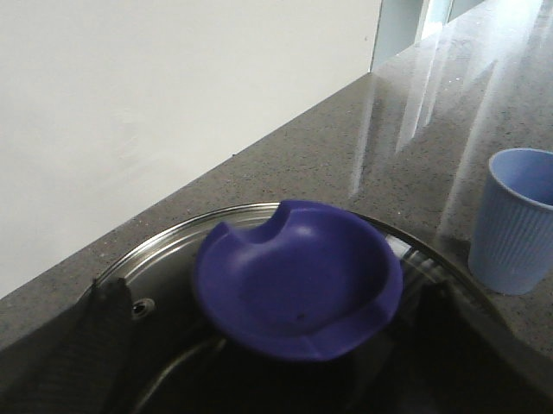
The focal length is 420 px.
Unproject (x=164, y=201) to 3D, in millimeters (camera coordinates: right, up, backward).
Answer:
(-121, -13, -461)

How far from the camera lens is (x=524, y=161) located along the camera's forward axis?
366 millimetres

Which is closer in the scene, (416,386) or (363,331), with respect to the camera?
(363,331)

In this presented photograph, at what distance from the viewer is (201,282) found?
121mm

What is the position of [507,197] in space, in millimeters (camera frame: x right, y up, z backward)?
(170, -5, -317)

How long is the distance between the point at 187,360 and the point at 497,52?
86.9cm

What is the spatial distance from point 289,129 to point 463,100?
0.294 metres

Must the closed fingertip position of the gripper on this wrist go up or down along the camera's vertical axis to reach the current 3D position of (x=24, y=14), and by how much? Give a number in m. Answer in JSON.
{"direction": "up", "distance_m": 0.148}

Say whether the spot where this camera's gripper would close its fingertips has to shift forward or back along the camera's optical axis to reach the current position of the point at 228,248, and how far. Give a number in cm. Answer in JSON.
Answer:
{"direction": "forward", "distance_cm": 2.0}

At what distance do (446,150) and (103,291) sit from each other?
0.534 m

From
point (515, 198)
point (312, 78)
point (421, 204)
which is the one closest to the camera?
point (515, 198)

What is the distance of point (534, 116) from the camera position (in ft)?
2.078

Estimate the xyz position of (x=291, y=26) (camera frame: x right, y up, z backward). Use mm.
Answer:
(18, 200, -523)

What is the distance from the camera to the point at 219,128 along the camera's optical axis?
493 mm

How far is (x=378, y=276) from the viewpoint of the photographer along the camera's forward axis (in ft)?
0.423

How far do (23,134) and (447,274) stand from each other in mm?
299

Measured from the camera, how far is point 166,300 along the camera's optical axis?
19.3 cm

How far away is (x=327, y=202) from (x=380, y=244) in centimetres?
33.4

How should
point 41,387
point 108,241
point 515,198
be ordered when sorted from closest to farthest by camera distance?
point 41,387 < point 515,198 < point 108,241

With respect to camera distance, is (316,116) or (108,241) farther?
(316,116)

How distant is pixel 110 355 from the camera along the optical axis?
99 millimetres

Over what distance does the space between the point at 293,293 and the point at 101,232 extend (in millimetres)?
334

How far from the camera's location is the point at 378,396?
0.650 ft

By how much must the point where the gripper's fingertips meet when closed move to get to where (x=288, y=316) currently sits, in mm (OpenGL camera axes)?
(4, -3, -6)

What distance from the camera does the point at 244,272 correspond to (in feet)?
0.441

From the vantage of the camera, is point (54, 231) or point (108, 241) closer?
point (54, 231)

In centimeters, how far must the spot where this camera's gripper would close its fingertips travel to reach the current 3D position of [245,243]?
3.0
